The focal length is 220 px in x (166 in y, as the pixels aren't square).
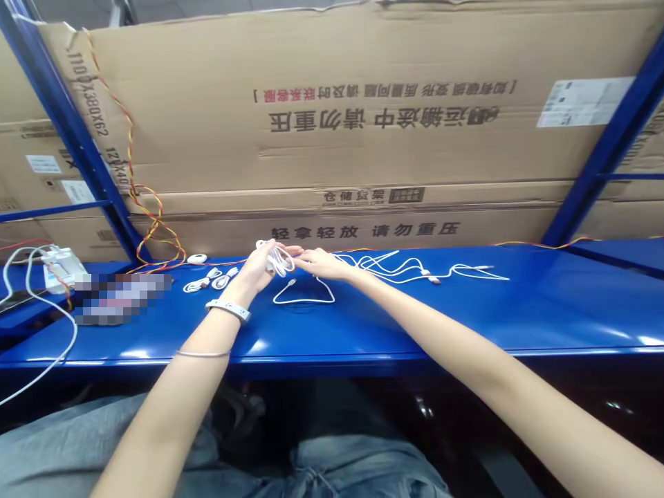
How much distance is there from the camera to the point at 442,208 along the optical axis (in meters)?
0.60

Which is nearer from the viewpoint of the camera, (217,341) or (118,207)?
(217,341)

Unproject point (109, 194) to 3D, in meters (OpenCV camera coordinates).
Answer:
(-0.538, -0.177, 0.448)

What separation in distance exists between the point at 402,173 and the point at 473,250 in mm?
340

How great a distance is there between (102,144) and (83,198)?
19.9 centimetres

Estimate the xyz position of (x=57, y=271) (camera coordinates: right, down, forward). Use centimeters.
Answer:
(-62.7, 6.8, 40.2)

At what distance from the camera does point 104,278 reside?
0.44 meters

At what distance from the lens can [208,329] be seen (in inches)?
9.97

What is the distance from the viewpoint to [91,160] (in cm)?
40.2

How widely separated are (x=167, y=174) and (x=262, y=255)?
504 millimetres

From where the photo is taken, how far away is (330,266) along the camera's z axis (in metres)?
0.36

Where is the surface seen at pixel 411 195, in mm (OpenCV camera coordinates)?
(182, -167, 560)

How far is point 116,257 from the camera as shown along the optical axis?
0.56 meters

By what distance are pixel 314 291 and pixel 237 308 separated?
165 mm

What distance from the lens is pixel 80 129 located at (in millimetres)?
370

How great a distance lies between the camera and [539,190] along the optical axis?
619 millimetres

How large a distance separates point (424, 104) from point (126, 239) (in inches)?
31.48

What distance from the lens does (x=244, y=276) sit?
32.5 centimetres

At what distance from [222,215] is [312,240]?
25.0 cm
